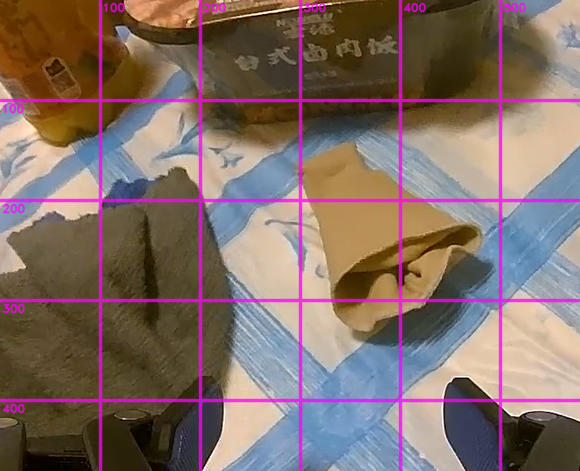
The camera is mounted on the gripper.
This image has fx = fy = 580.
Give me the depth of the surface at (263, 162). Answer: Around 12.1 inches.
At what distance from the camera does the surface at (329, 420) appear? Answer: Around 8.6 inches.
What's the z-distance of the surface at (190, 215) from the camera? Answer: Around 10.8 inches.
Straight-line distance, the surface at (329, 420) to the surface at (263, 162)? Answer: Around 5.7 inches.
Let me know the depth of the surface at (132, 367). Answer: Around 9.5 inches.
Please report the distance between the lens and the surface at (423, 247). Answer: Around 8.7 inches.
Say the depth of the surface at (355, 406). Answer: Around 8.6 inches.
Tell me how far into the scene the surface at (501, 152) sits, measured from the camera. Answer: Around 10.8 inches.
